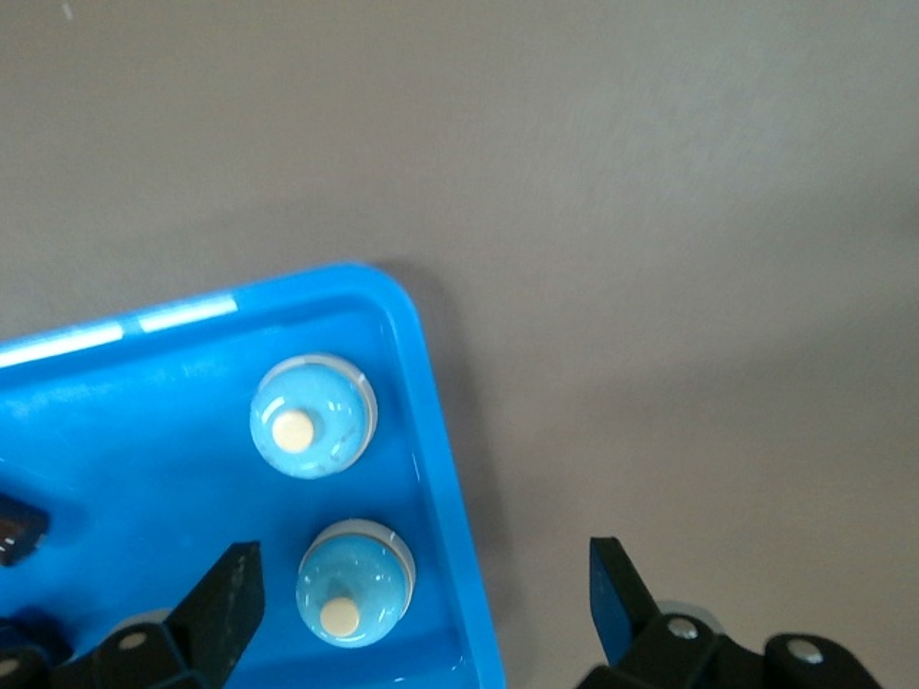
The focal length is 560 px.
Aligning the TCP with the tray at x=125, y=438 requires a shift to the left.
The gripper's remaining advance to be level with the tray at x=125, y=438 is 6 in.
